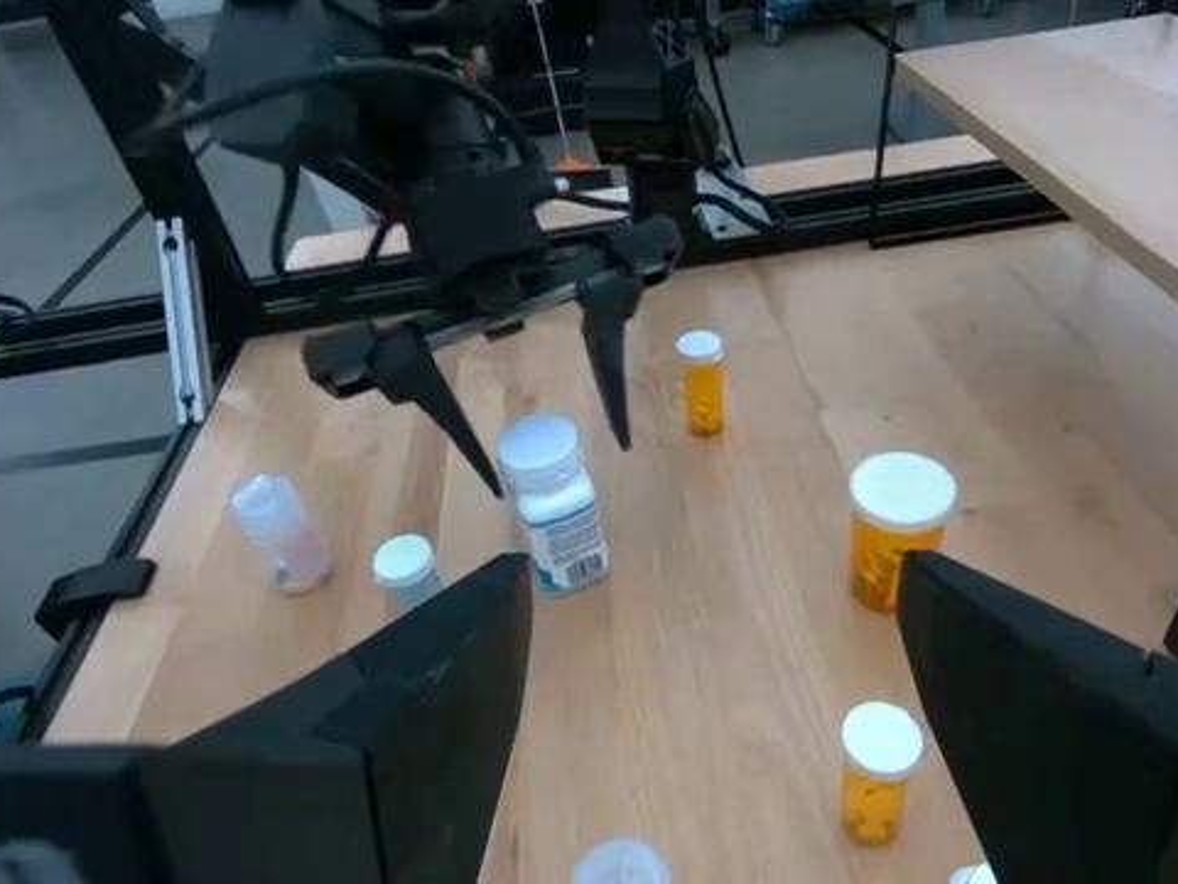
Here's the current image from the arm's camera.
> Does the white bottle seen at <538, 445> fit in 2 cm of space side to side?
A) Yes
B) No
B
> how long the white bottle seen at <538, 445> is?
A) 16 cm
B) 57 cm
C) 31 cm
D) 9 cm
D
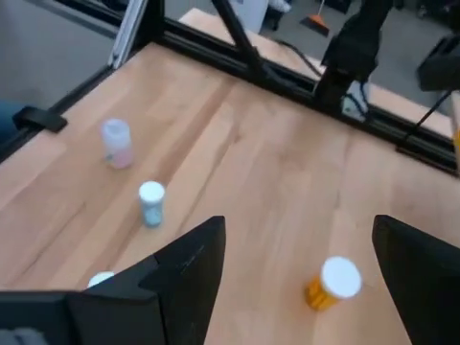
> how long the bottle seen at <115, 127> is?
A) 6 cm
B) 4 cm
A
